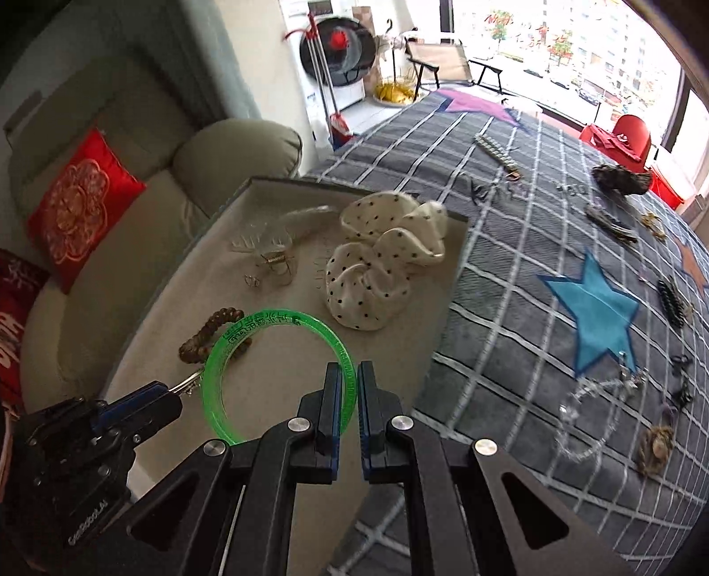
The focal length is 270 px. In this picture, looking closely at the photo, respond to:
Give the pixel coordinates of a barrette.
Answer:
(610, 223)

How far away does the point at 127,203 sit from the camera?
1.715 feet

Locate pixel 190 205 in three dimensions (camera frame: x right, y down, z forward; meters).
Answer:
(-0.303, -0.158, 0.429)

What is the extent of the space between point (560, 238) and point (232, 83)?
88.6 cm

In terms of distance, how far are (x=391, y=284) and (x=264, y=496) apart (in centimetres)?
13.9

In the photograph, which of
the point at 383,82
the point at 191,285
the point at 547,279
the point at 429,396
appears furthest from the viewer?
the point at 383,82

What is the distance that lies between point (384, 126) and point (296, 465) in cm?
39.6

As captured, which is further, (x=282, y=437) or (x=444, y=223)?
(x=444, y=223)

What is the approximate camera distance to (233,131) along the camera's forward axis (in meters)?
0.49

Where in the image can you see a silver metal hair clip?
(187, 385)

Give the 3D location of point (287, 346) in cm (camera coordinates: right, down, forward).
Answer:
(-4.5, 3.9, 17.8)

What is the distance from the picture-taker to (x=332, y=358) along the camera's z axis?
0.17 metres

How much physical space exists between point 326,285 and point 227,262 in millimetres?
104

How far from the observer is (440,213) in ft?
0.52

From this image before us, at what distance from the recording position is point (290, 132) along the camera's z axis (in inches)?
18.83

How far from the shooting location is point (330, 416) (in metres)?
0.08

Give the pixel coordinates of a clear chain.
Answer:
(590,407)

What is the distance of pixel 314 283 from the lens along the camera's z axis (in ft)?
0.66

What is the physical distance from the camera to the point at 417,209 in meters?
0.16

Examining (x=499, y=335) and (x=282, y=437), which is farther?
(x=499, y=335)

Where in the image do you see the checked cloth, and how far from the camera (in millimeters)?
[509,274], 192 millimeters

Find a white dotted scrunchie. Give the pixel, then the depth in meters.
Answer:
[380, 261], 0.171 meters

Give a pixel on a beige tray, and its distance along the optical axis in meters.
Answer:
(398, 345), 0.170 meters
